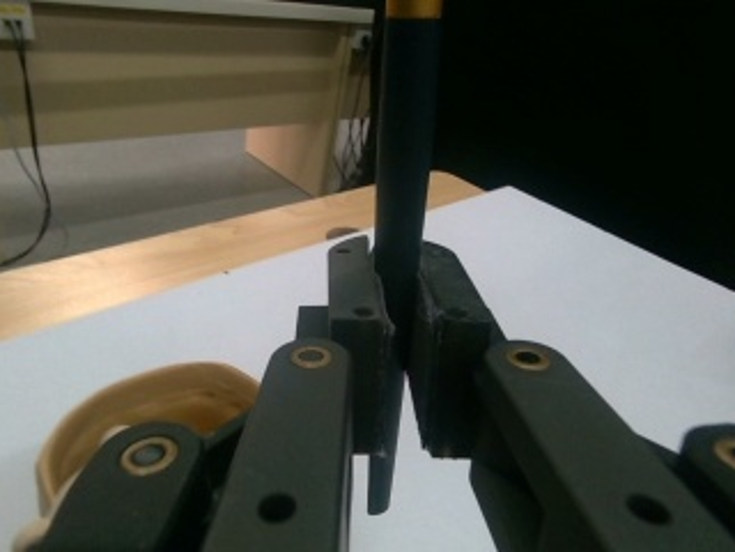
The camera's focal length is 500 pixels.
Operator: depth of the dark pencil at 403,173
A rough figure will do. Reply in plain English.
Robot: The dark pencil at 403,173 sits about 9 cm away.
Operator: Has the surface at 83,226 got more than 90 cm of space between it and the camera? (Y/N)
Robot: Y.
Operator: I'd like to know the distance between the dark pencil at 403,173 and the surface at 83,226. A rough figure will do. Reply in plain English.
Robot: It's about 180 cm.
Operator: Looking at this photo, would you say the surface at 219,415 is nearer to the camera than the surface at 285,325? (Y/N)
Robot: Y.
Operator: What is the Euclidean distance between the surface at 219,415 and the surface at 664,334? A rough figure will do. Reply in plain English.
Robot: They're about 37 cm apart.
